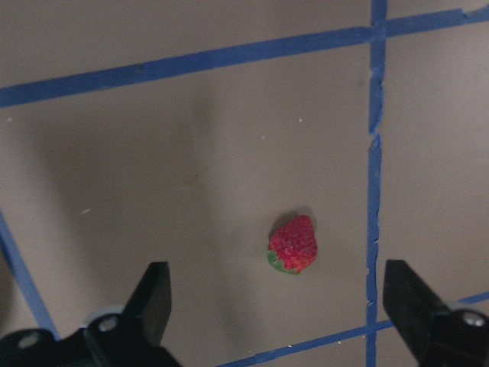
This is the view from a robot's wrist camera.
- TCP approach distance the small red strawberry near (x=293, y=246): 2.6 inches.
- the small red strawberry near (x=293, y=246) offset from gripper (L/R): Right 0.6 inches.
